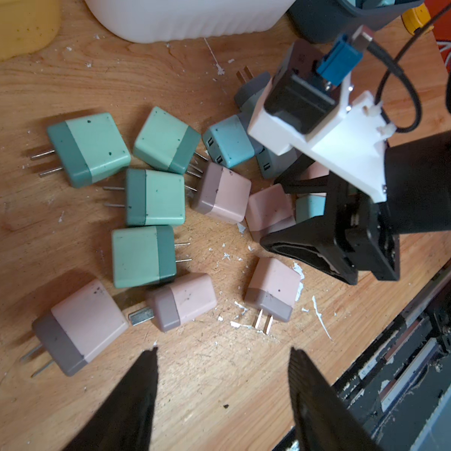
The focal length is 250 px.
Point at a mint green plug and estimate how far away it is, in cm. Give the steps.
Pixel: (89, 146)
Endpoints: (60, 160), (119, 132)
Size in pixels = sqrt((119 - 60)^2 + (160 - 132)^2) = 65 px
Physical size: about 4.5 cm
Distance from the camera = focal length * physical size / size in pixels = 250 * 4.5 / 65 = 17.3 cm
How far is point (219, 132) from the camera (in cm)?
23.2
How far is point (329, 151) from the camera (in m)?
0.145
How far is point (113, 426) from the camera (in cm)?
6.1
